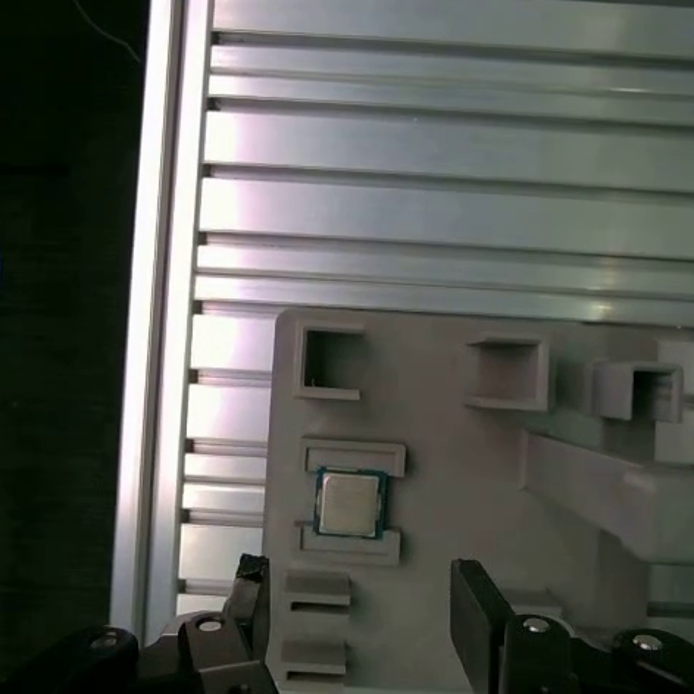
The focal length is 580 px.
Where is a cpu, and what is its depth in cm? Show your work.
Position in the image: (350, 502)
Opposite edges: (315, 500), (384, 505)
Apparent size = sqrt((384 - 315)**2 + (505 - 500)**2) = 69 px
Physical size ~ 3.7 cm
Distance from the camera = focal length * physical size / apparent size = 580 * 3.7 / 69 = 31.1 cm
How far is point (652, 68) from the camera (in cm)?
34.2
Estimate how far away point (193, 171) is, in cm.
33.8
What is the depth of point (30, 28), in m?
1.209
